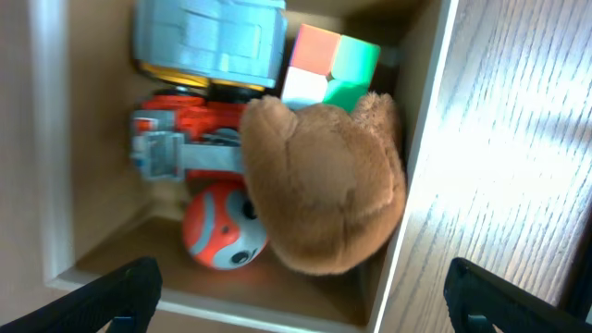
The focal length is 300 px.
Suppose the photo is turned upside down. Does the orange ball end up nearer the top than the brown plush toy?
Yes
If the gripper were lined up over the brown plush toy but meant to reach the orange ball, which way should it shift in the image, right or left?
Left
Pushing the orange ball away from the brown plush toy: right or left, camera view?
Left
